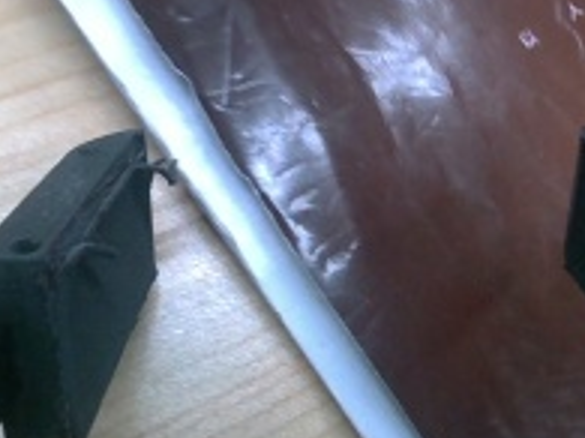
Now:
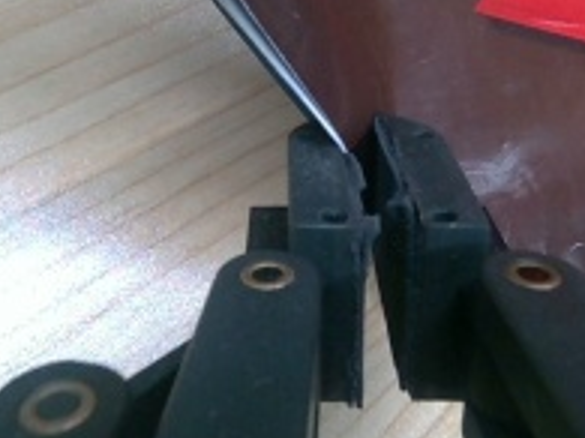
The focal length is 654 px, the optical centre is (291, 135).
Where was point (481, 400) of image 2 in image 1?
on the gripper
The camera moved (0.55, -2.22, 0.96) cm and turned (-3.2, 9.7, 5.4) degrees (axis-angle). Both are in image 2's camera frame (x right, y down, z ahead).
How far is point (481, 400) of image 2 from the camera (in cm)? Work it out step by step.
Same point in image 1: it moves with the camera, so can't triangulate
Depth ≈ 7.1 cm
